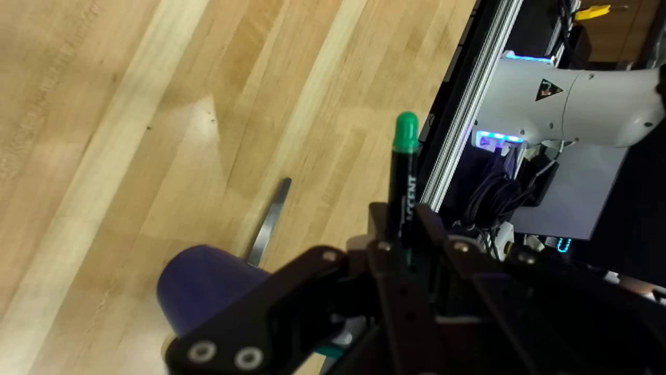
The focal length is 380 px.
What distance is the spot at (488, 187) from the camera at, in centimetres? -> 70.2 centimetres
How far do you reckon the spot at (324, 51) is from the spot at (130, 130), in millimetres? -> 182 millimetres
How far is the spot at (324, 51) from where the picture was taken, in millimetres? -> 349 millimetres
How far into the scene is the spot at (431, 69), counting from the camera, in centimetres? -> 47.2 centimetres
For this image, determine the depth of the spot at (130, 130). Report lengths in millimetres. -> 251 millimetres
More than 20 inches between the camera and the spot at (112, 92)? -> Nope
